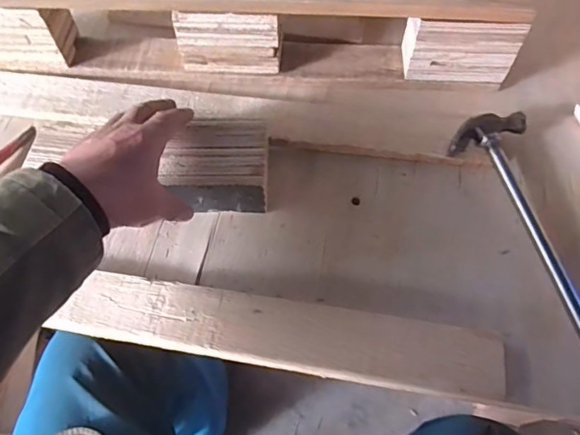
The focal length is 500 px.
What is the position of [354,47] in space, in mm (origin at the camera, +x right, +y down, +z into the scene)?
(85, -225, 647)

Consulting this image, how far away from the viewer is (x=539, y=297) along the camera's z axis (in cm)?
50.9

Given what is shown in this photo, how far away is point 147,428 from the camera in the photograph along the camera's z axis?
1.815 feet

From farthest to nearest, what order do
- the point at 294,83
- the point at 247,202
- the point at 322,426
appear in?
the point at 322,426
the point at 294,83
the point at 247,202

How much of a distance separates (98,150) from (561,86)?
55.5 cm

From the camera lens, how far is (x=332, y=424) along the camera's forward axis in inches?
41.09

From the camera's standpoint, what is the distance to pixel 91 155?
0.399m

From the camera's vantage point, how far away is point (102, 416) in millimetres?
537

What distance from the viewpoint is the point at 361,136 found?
580 mm

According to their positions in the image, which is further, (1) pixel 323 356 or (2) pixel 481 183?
(2) pixel 481 183

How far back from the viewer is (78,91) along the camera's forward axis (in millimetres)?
613

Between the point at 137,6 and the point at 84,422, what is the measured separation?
18.15 inches

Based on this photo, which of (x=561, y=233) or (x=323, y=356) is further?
(x=561, y=233)

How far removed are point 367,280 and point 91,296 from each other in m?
0.278

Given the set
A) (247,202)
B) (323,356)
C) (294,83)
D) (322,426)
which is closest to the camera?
(323,356)

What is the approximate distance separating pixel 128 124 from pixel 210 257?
16.3cm

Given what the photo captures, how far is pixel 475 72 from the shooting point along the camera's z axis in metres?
0.599

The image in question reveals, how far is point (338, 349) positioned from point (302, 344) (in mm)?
34

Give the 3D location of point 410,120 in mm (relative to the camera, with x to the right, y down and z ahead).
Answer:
(145, -117, 596)

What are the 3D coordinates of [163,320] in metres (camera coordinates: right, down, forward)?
(-0.122, 0.099, 0.478)

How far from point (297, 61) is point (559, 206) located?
1.153 ft

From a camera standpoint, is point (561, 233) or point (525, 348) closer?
point (525, 348)

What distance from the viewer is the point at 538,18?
692 millimetres
